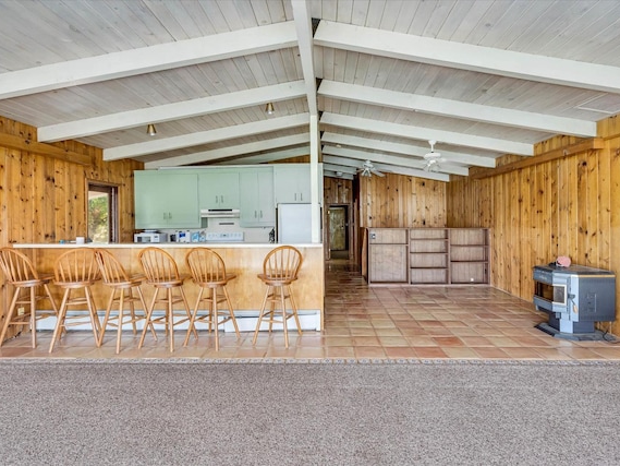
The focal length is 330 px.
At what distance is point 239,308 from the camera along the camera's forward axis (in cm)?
383

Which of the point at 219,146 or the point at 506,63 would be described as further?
the point at 219,146

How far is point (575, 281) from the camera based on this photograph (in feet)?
10.6

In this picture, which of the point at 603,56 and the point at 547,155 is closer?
the point at 603,56

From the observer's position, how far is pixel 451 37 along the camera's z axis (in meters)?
2.49

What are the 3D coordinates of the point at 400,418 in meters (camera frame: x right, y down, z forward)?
(0.56, 1.14, 2.02)

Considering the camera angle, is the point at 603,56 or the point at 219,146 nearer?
the point at 603,56

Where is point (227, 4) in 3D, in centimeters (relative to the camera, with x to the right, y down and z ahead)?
(-57, -156, 229)

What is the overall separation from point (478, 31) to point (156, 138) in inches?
179

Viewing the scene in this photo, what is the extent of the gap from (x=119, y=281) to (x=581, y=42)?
4.34m

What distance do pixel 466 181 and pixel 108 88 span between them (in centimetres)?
641

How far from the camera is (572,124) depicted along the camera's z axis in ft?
11.4

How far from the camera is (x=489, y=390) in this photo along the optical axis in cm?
233

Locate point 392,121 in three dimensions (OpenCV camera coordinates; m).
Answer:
(1.19, -1.59, 4.69)

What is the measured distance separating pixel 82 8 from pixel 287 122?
2.97 metres

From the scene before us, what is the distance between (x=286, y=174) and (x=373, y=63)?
3481 mm

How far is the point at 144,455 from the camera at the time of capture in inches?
69.6

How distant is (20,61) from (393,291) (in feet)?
17.7

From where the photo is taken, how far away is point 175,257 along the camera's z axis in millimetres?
3860

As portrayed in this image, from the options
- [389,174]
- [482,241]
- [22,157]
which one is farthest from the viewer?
[389,174]

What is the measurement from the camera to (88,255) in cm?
395

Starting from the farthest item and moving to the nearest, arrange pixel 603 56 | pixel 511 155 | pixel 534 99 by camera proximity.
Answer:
pixel 511 155, pixel 534 99, pixel 603 56

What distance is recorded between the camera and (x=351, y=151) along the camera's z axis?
6.91 meters
